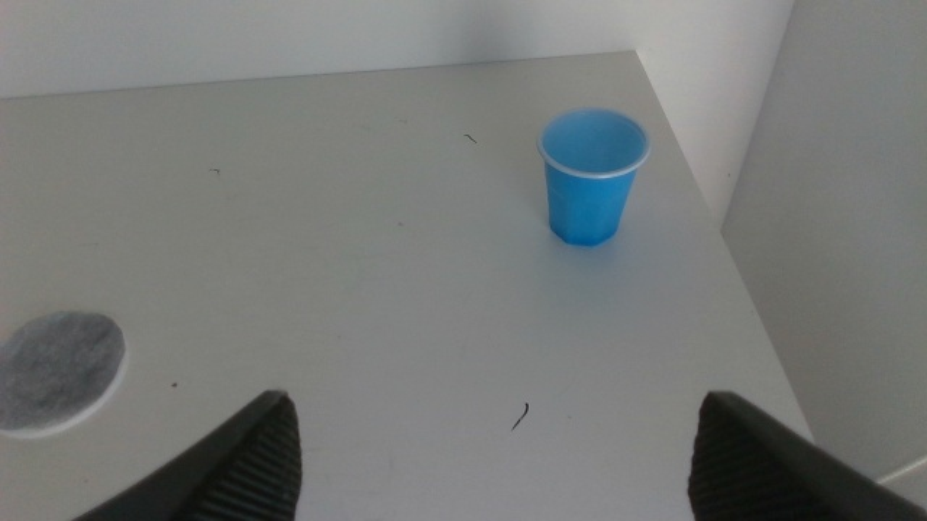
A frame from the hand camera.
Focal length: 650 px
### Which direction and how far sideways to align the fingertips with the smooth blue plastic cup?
Right: 8.4 centimetres

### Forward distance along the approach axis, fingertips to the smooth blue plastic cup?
36.0 centimetres

